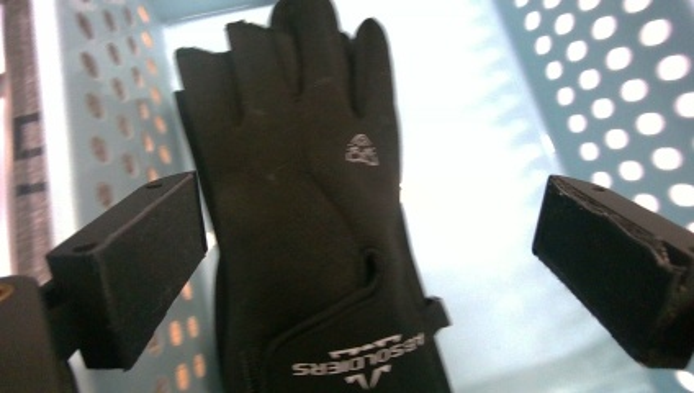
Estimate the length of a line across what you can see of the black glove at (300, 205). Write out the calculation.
Real size ~ 7.8 cm
Edges: (213, 220), (398, 190)
Size in pixels = sqrt((398 - 213)**2 + (220 - 190)**2) = 187 px
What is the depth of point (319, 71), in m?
0.155
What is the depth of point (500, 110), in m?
0.195
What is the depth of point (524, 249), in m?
0.178
